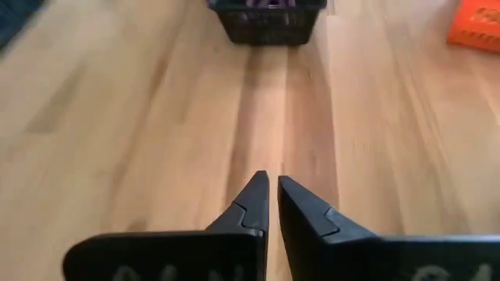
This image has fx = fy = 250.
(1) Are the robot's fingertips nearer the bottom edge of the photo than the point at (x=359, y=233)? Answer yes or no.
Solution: no
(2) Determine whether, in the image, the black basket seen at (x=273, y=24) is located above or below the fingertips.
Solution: above
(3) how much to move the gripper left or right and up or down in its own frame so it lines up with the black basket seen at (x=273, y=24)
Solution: right by 7 millimetres and up by 75 millimetres
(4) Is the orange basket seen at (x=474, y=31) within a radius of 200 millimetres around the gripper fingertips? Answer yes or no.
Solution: no
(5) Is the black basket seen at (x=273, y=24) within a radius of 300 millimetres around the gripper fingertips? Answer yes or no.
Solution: yes
